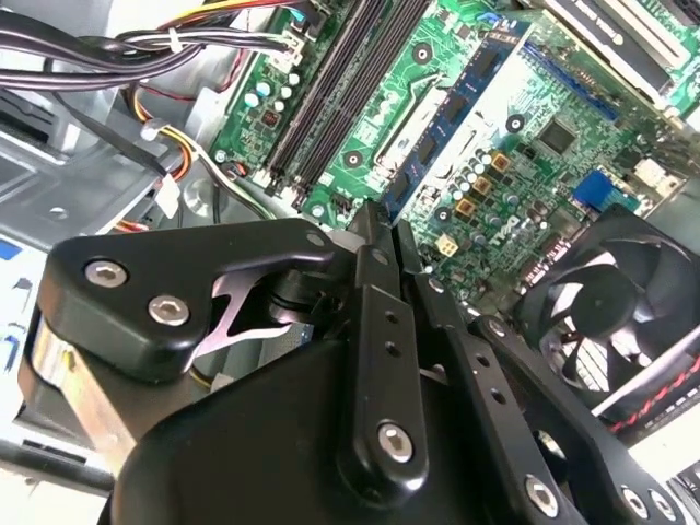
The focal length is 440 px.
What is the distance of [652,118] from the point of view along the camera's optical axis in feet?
0.708

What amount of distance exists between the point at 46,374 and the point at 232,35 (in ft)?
0.577

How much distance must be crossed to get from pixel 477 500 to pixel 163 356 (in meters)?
0.056

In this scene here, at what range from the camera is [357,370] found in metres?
0.076

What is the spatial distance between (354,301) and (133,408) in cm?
5.0

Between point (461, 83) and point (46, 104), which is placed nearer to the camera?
point (461, 83)

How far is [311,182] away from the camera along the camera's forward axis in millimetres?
286

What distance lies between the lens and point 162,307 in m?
0.074

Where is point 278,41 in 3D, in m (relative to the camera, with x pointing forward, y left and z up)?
(0.220, 0.036, 0.111)

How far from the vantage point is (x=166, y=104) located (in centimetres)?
27.5

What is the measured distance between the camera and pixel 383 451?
0.207 feet

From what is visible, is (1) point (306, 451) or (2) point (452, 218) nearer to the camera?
(1) point (306, 451)

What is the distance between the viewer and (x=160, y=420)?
6.4 centimetres

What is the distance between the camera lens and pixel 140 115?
23.7 cm

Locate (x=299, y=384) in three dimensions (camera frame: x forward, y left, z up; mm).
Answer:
(77, 9, -22)

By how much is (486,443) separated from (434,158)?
11.7 cm

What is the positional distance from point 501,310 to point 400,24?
7.81 inches

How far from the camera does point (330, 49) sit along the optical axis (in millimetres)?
245

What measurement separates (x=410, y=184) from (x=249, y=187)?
0.154 m

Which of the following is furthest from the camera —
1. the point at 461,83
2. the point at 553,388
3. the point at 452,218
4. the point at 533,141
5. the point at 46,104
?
the point at 452,218

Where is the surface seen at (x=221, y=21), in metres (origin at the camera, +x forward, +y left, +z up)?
(0.200, 0.059, 0.111)

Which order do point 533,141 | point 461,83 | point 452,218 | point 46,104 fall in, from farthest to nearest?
point 452,218 > point 533,141 > point 46,104 > point 461,83

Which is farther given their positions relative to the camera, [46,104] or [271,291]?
[46,104]
